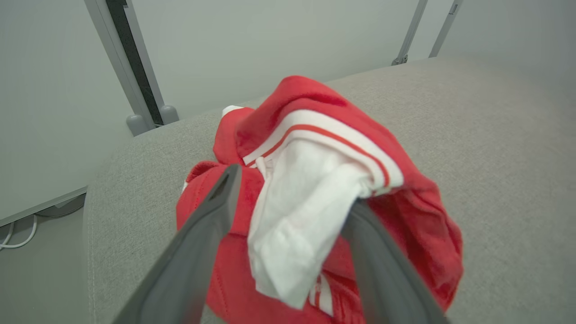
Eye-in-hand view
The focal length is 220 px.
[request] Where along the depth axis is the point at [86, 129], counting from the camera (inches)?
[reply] 19.1 in
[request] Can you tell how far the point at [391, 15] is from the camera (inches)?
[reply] 32.8 in
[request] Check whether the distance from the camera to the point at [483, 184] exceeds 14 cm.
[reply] Yes
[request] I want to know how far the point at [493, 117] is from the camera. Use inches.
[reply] 14.5 in
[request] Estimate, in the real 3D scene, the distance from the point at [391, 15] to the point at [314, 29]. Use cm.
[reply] 39.7 cm
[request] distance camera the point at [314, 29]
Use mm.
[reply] 672 mm
